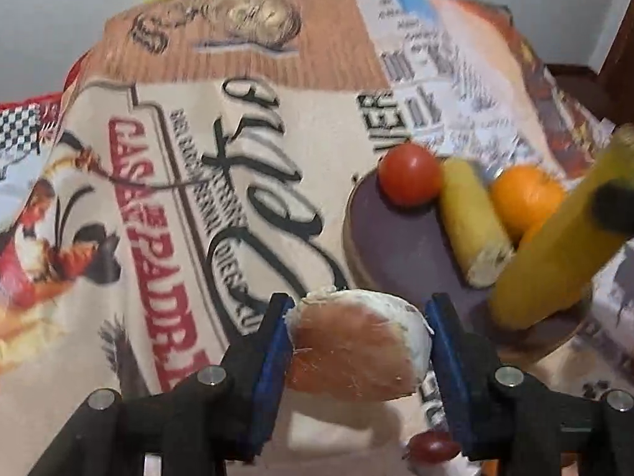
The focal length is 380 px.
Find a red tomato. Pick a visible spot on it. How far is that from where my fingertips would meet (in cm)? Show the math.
Where the fingertips would meet: at (362, 305), depth ≈ 13.1 cm
Red tomato: at (408, 171), depth ≈ 27.2 cm
Ahead = object depth - fingertip depth = 27.2 - 13.1 = 14.1 cm
Right of the fingertips ≈ 3.3 cm
Down from the fingertips ≈ -5.9 cm
Straight-line distance = √(ahead² + right² + down²) = √(14.1² + 3.3² + (-5.9)²) = 15.6 cm
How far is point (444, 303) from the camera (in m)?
0.11
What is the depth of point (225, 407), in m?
0.07
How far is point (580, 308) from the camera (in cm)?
23.1
